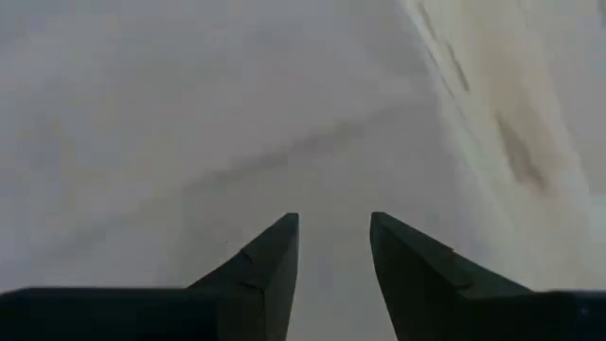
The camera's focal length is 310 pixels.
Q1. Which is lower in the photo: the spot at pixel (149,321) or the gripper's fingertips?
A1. the spot at pixel (149,321)

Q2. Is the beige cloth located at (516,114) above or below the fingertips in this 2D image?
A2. above

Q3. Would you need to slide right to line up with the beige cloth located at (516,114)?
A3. yes

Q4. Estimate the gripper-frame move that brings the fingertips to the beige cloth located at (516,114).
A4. 9.7 cm right; 2.9 cm up; 6.0 cm forward

